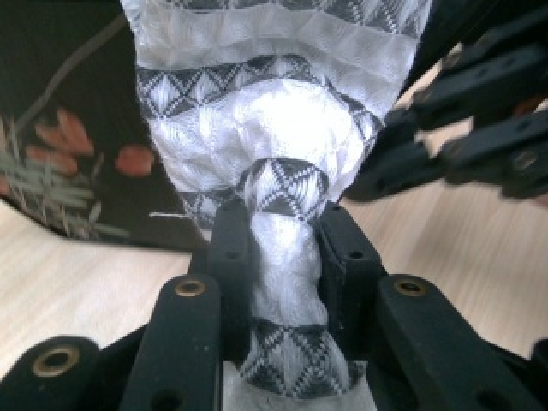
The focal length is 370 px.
Tell me the distance from the viewpoint to the point at (x=379, y=103). Measure in inches. No need to be exact.
4 inches
Answer this for the image: the point at (x=470, y=93) closer to the camera than the point at (x=182, y=132)?
no
Relative to the camera, is the point at (x=187, y=264) nearer than the point at (x=507, y=192)?
no
depth check: the point at (x=482, y=197) beyond the point at (x=33, y=295)?
yes
What distance separates the point at (x=33, y=295) from the point at (x=482, y=197)? Measure in inches. No need to be exact.
13 inches
Now find how far the point at (x=507, y=192) is from the point at (x=187, y=264). Measure in inches. No need to be exact.
6 inches
